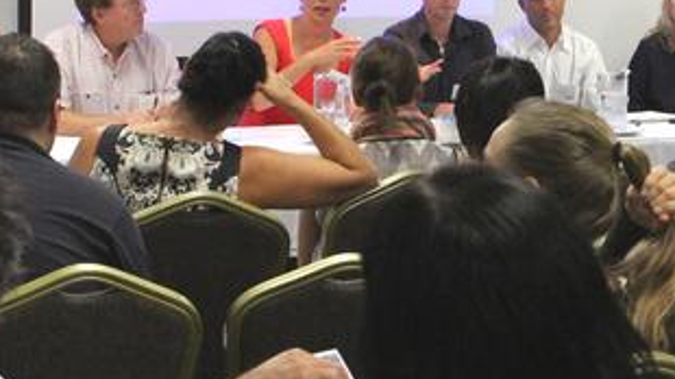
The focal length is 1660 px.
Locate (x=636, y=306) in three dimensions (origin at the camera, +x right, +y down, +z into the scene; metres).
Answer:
(0.47, 0.18, 2.60)

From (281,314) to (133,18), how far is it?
3428mm

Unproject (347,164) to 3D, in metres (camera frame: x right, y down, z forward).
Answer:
(0.03, -0.06, 4.27)

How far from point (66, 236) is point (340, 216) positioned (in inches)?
35.7

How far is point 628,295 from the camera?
8.53 feet

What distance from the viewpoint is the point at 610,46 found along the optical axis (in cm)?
828

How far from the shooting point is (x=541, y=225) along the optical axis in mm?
1385

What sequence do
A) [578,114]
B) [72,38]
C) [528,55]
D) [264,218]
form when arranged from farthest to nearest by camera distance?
1. [528,55]
2. [72,38]
3. [264,218]
4. [578,114]

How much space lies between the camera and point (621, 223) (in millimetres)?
2675

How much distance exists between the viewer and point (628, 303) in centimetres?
259

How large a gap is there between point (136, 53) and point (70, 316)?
149 inches

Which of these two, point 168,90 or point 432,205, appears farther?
point 168,90

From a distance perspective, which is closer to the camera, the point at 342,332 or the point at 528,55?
the point at 342,332

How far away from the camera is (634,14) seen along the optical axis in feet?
27.3

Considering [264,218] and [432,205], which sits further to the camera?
[264,218]

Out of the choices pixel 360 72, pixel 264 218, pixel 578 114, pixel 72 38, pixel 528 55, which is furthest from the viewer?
pixel 528 55

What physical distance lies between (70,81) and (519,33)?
2.20 meters

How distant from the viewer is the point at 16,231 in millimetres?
1417

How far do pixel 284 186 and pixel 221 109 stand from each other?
0.81 ft

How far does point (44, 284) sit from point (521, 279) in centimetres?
133

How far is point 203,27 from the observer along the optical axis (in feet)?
25.1

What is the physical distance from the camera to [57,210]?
312cm

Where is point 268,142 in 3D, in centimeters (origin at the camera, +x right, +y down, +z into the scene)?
(-23, -15, 548)
